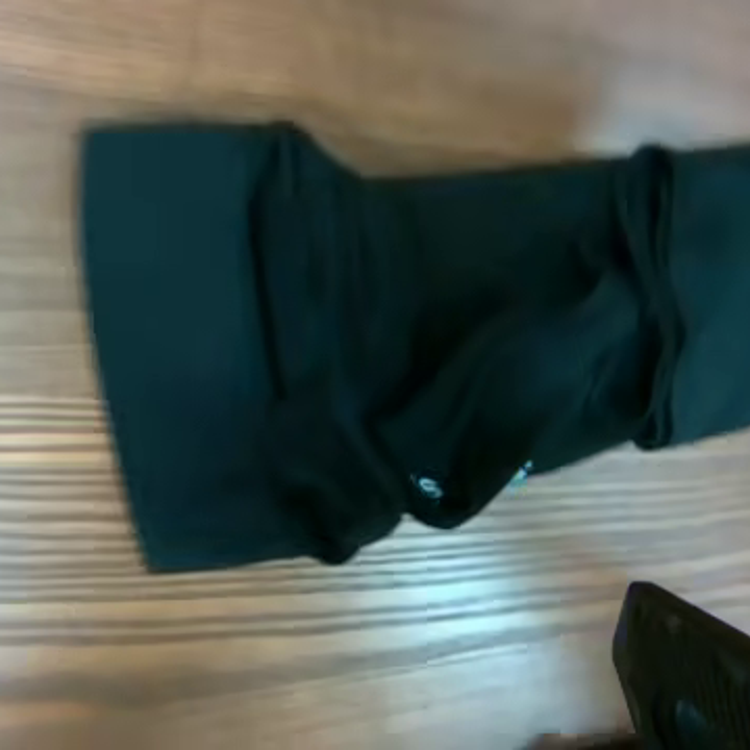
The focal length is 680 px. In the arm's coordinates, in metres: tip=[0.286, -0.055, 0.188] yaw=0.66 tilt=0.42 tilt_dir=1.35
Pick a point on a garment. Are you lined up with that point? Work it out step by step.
Garment: pixel (384, 340)
Where the gripper would land: (138, 370)
Offset right in the image ≈ 0.109 m
Offset up in the image ≈ 0.008 m
Image right, in the arm's axes = (cos(yaw), sin(yaw)) = (cos(0.66), sin(0.66)) = (0.790, 0.613)
Image up, in the arm's axes = (-sin(yaw), cos(yaw)) = (-0.613, 0.790)
Move = offset right * image right + offset up * image up = 0.109 * (0.790, 0.613) + 0.008 * (-0.613, 0.790) = (0.081, 0.073) m
New position = tip + move = (0.286, -0.055) + (0.081, 0.073) = (0.367, 0.018) m
Distance to move = sqrt(0.081^2 + 0.073^2) = 0.109 m
Lined up (within 0.02 m)? 0.109 >= 0.02, so no
